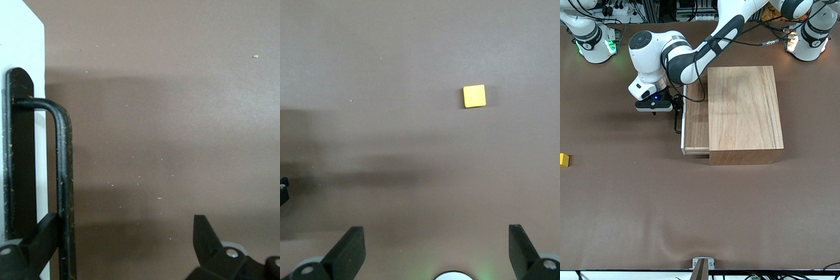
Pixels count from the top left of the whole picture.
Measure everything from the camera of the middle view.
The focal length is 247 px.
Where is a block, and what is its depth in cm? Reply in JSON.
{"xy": [475, 96], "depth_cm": 59.8}
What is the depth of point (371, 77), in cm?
63.5
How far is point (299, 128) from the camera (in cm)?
66.4
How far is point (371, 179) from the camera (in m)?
0.687
